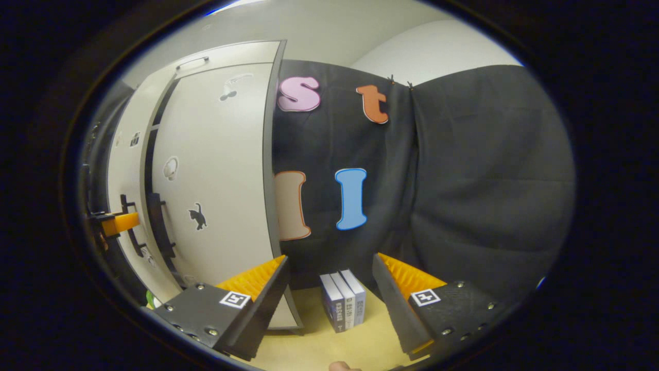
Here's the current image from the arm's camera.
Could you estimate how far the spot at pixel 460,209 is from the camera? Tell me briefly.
Its depth is about 605 mm.

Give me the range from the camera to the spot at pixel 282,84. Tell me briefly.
Somewhere near 568 mm.

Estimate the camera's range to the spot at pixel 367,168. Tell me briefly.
733 mm, roughly.

